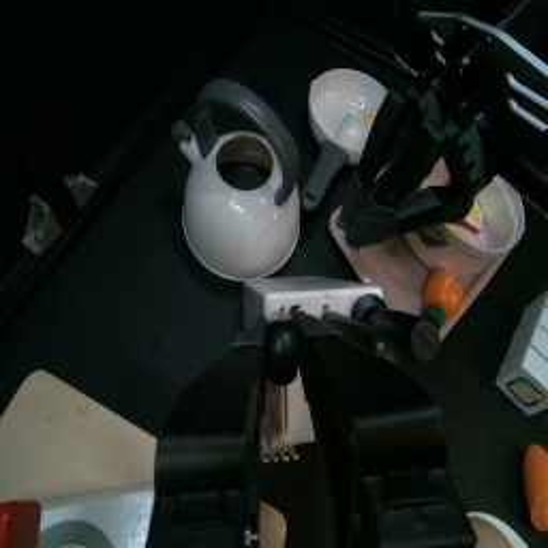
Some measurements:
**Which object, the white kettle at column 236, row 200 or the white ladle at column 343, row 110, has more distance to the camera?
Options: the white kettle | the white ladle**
the white ladle

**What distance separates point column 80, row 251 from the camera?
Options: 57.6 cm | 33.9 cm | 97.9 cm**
33.9 cm

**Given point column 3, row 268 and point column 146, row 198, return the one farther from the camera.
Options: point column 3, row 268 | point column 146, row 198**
point column 146, row 198

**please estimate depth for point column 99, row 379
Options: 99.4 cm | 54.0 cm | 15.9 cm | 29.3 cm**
29.3 cm

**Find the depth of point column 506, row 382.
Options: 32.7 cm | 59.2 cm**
32.7 cm

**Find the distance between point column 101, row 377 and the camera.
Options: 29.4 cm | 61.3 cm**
29.4 cm

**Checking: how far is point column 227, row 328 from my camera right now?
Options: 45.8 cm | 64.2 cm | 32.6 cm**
32.6 cm

